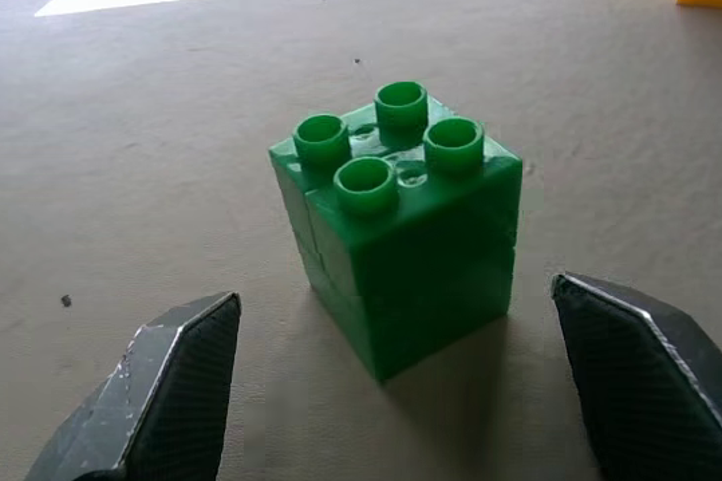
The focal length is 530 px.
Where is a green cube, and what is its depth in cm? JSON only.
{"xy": [399, 233], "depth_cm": 7.9}
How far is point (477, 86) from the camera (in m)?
0.164
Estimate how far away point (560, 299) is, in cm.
10.1
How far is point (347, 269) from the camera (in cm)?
8.3
